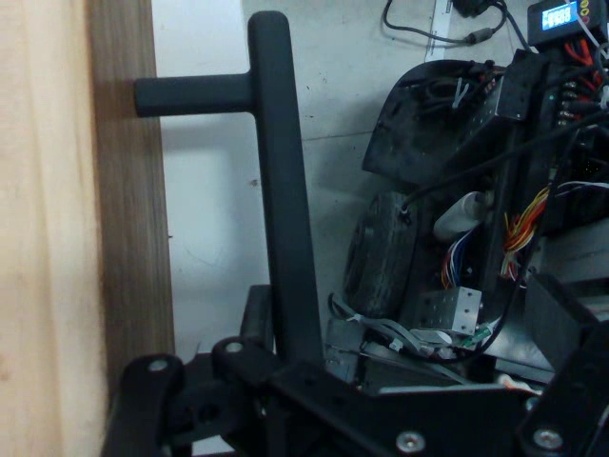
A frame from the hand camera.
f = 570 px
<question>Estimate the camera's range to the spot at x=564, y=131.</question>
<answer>48.5cm</answer>
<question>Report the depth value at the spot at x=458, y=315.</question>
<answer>51.2cm</answer>
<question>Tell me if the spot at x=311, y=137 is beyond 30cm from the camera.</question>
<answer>yes</answer>
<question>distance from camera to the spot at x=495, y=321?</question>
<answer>56.2cm</answer>
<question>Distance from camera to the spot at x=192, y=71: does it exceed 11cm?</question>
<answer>yes</answer>
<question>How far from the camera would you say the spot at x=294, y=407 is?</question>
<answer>11.0cm</answer>
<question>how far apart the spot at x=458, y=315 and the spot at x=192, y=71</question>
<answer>34.4cm</answer>
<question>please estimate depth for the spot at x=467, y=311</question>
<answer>51.5cm</answer>
